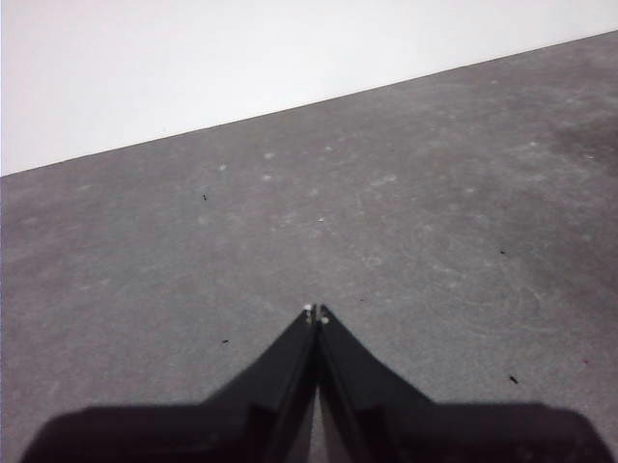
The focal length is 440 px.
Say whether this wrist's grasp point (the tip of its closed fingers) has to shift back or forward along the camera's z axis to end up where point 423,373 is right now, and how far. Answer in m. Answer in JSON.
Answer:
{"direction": "forward", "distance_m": 0.129}

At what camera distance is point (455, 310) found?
301 millimetres

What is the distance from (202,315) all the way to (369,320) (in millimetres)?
128

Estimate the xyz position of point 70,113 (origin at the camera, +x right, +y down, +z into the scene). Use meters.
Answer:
(-0.381, -0.185, 0.685)

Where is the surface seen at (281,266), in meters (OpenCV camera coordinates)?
(-0.030, 0.030, 0.376)

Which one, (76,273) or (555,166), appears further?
(555,166)

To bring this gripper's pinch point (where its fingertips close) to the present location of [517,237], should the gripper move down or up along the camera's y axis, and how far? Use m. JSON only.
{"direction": "up", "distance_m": 0.022}

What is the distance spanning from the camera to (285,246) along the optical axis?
1.320 ft

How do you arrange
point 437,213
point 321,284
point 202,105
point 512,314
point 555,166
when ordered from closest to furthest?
1. point 512,314
2. point 321,284
3. point 437,213
4. point 555,166
5. point 202,105

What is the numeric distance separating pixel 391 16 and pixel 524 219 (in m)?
0.528

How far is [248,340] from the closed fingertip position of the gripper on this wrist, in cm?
18.6

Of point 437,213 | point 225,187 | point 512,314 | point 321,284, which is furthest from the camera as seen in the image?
point 225,187

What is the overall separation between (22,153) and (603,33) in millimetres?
1110

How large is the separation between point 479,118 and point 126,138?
0.550m

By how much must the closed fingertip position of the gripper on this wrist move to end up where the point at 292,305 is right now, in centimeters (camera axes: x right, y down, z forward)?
(-1.8, 2.9, 19.8)

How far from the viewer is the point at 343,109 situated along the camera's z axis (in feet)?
2.413

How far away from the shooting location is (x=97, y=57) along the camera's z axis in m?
0.659

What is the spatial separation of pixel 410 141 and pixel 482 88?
0.236 m

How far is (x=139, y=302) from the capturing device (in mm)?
362

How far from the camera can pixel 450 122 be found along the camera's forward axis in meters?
0.607

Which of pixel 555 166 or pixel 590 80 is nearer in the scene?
pixel 555 166

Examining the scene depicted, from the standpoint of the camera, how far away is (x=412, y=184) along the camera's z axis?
18.41 inches

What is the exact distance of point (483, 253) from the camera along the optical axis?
34.9 centimetres

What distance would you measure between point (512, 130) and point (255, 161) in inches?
13.00

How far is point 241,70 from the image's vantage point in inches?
28.67

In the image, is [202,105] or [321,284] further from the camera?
[202,105]

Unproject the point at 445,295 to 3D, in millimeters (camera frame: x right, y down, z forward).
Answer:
(93, 46, 314)
